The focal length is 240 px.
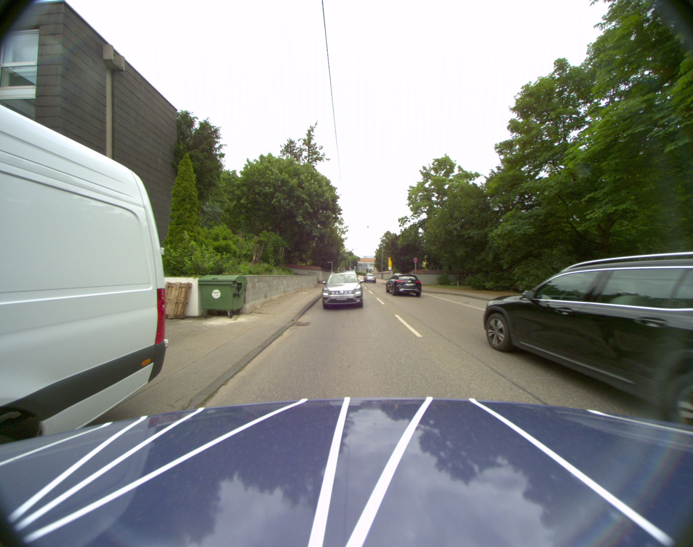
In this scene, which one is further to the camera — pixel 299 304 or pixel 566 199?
pixel 566 199

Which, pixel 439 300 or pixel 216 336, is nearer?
pixel 216 336

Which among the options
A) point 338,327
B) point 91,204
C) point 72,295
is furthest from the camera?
point 338,327

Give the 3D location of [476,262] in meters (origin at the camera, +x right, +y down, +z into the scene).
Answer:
(11.57, -1.24, 21.87)

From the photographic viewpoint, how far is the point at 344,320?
884 cm

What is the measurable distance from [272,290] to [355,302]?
4535mm

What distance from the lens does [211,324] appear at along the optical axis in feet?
25.9

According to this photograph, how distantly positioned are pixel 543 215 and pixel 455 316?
8447mm

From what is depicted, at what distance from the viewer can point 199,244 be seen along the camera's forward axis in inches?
375

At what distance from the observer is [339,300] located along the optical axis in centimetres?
1026

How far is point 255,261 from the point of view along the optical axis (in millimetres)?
17161

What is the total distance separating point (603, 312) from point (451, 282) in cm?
2934

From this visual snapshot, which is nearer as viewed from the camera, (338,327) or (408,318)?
(338,327)

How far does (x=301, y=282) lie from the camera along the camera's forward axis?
19981 mm

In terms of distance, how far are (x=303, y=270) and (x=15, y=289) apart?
31.1 metres

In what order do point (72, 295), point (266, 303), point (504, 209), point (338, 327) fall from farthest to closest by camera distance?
point (504, 209) > point (266, 303) > point (338, 327) > point (72, 295)

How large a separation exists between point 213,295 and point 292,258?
2575 cm

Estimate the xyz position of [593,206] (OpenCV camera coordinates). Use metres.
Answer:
(11.32, -3.23, 11.19)

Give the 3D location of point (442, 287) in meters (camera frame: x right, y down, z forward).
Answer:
(9.88, 1.19, 25.33)

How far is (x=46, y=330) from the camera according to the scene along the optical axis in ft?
5.33

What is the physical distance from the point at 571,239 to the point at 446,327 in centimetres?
1595

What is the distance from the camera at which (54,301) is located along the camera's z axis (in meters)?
1.69

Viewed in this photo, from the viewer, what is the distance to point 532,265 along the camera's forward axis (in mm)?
15985
